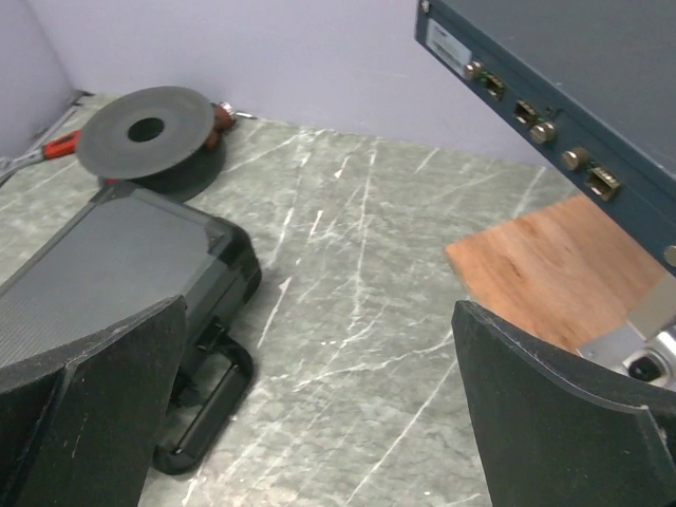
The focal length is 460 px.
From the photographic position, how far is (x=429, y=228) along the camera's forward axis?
592mm

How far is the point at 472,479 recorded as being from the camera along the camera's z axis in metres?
0.422

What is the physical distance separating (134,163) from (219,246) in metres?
0.231

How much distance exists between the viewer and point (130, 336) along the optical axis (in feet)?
0.362

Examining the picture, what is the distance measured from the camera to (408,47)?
1.890ft

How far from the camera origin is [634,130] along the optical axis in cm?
21.8

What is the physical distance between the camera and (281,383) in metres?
0.489

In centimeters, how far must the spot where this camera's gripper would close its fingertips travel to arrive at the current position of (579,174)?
17.6

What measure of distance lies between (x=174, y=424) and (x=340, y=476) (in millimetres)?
179

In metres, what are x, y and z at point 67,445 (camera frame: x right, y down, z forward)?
(-0.051, 0.036, 0.085)

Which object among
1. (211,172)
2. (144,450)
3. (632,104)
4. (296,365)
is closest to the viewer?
(144,450)

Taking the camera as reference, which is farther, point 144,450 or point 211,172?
point 211,172

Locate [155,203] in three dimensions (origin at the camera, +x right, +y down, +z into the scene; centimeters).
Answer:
(-20.8, -5.7, 51.9)

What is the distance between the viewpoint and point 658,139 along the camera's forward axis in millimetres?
213

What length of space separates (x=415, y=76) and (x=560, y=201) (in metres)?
0.252

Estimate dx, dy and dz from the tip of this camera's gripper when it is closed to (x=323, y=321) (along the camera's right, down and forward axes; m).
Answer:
(-0.010, 0.060, 0.378)

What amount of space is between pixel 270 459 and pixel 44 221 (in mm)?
483

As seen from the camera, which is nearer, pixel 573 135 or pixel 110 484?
pixel 110 484

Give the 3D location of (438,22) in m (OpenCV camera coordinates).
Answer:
(0.069, -0.158, 0.312)

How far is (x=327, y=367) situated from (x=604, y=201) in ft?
1.098

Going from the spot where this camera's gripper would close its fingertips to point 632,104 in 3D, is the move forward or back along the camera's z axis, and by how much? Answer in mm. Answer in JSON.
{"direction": "forward", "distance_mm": 79}

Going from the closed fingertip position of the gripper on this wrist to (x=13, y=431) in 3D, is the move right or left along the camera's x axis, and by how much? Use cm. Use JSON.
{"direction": "left", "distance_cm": 4.4}

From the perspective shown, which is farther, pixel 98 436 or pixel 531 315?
pixel 531 315

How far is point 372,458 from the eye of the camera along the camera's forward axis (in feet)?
1.441

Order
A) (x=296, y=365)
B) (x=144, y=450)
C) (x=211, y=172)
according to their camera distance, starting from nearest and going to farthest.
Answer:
(x=144, y=450) < (x=296, y=365) < (x=211, y=172)

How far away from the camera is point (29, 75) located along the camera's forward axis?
2.549 ft

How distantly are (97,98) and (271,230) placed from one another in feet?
1.594
